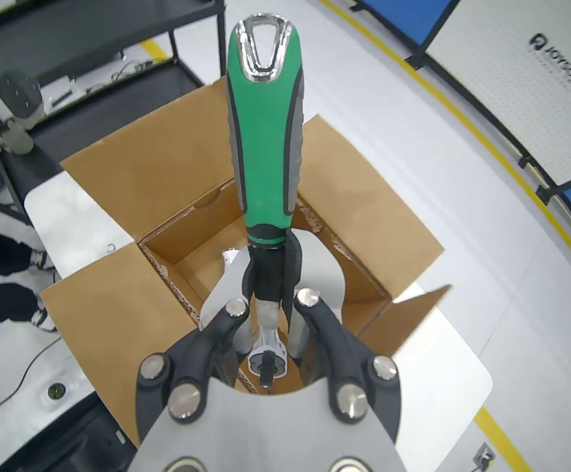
From the camera, how far is the box at (142, 178), in mm?
269 millimetres

Compared with pixel (429, 401), is pixel (206, 207) closer to the camera? (Y/N)
Y

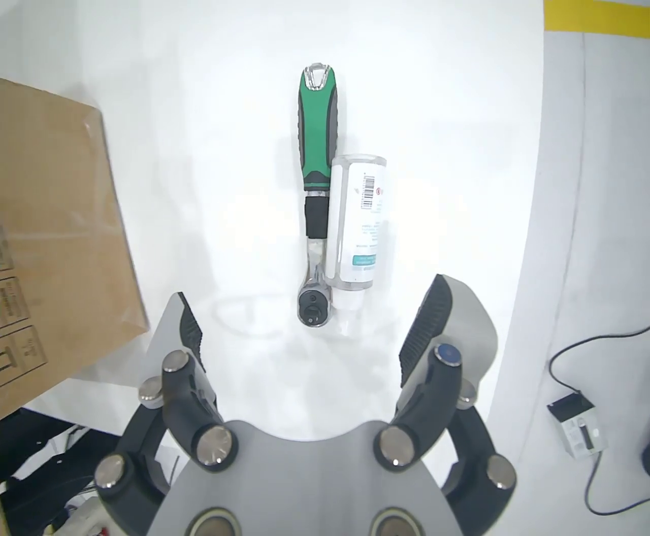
From the camera, how far is pixel (446, 350), in mm?
74 millimetres

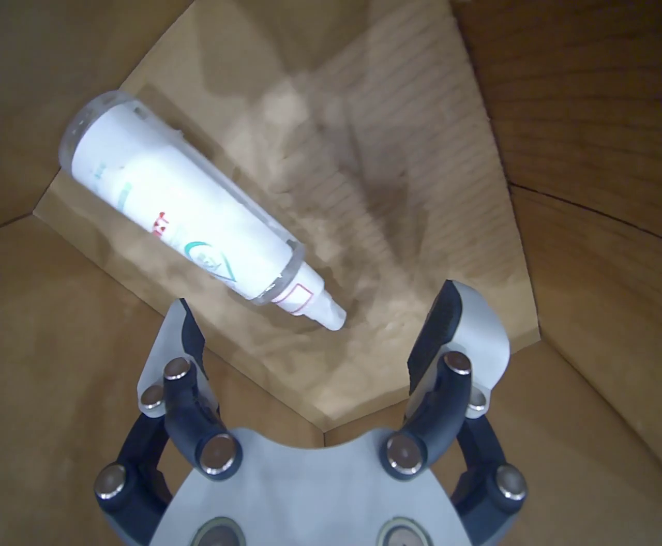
From the camera, how far is pixel (257, 428), in mm?
185 millimetres

